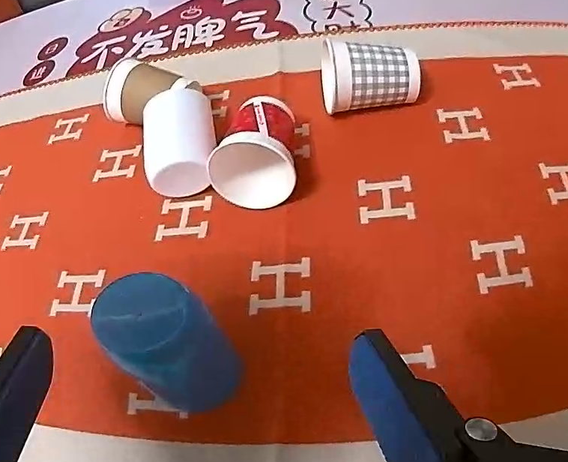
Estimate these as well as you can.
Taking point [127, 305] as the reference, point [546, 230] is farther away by 11 cm.
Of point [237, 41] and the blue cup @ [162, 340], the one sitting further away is point [237, 41].
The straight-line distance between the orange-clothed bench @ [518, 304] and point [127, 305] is 28 cm.
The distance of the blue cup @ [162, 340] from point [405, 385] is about 16 cm.
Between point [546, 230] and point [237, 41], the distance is 42 cm.
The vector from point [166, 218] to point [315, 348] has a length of 18 cm.
